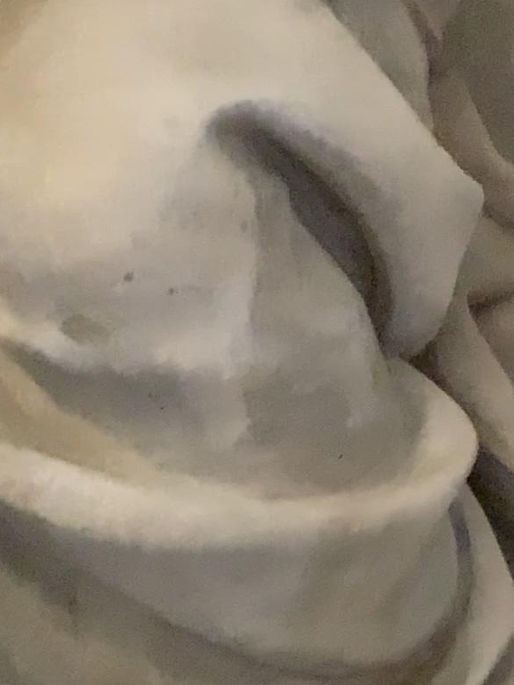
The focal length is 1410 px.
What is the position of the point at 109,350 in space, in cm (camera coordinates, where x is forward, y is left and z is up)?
(129, 13, -1)

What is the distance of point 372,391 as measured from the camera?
4.88 feet

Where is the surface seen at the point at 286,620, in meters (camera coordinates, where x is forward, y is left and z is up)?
(1.44, -0.03, -0.29)

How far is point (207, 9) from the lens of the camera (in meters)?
1.38

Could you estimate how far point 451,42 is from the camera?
7.87ft

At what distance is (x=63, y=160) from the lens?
4.09 ft

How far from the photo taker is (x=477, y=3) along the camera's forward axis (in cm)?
244

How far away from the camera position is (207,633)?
144 cm

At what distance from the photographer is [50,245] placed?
1.25 m

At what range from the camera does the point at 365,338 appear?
4.88 feet

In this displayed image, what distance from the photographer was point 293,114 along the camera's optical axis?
4.39 ft
